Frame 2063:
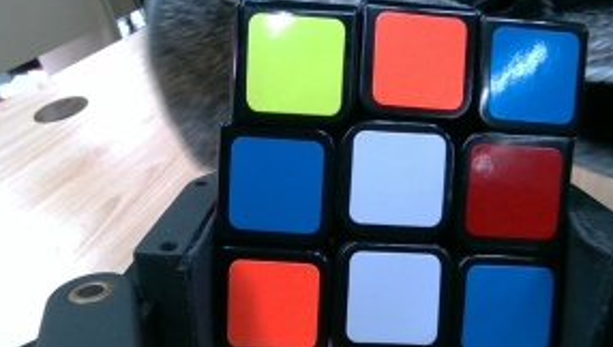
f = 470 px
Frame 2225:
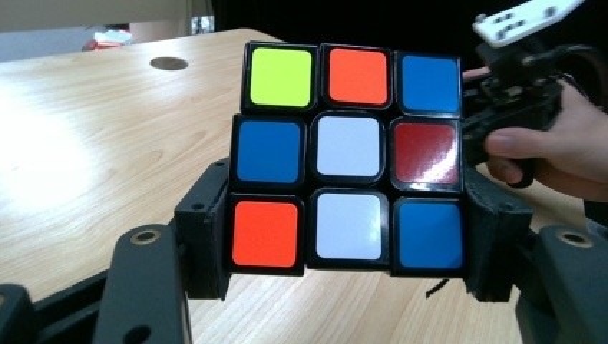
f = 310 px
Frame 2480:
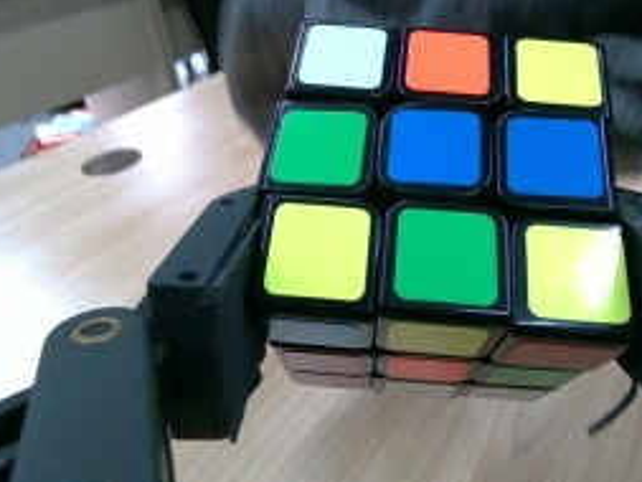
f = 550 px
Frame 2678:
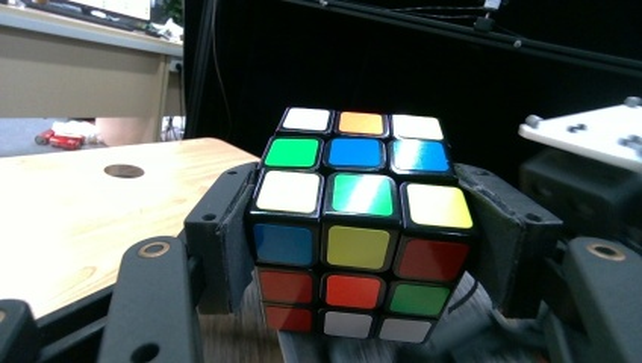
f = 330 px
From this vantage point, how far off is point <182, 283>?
about 2.4 inches
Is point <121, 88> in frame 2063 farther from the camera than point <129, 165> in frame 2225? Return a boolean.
true
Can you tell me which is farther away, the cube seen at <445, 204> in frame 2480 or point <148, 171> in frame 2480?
point <148, 171> in frame 2480
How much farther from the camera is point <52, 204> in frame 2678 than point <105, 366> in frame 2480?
10.6 inches
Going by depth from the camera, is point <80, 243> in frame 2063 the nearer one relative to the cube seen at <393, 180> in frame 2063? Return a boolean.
false
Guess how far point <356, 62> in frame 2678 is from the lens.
about 47.5 inches
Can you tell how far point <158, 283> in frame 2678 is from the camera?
about 2.4 inches
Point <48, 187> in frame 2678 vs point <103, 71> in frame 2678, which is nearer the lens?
point <48, 187> in frame 2678
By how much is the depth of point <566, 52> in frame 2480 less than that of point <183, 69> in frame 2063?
2.3 inches
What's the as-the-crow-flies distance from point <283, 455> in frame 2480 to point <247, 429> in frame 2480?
about 0.8 inches
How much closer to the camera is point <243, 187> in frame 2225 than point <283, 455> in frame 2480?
5.5 inches
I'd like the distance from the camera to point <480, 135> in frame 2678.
about 41.7 inches
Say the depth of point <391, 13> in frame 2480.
about 5.8 inches
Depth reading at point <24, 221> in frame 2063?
about 12.2 inches
